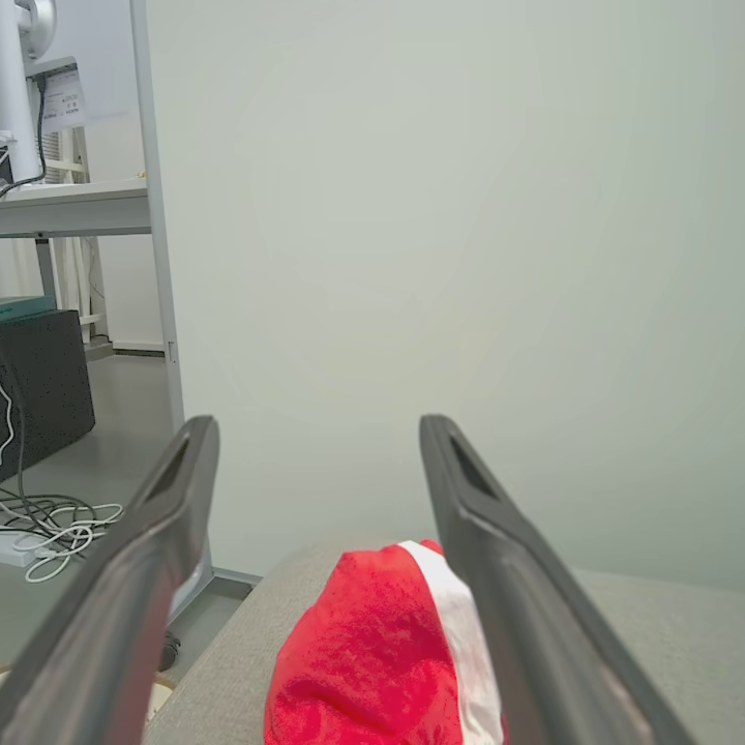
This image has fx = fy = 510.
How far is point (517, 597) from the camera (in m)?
0.068
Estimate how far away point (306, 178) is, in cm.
68.2
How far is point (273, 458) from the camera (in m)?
0.802
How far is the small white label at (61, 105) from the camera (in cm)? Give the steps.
Actual span ≈ 10.5 cm
Edges: (57, 74), (65, 128)
Span in pixels = √((65 − 57)² + (128 − 74)²) = 55 px
Distance = focal length × actual span / span in pixels = 510 × 10.5 / 55 = 97.4 cm
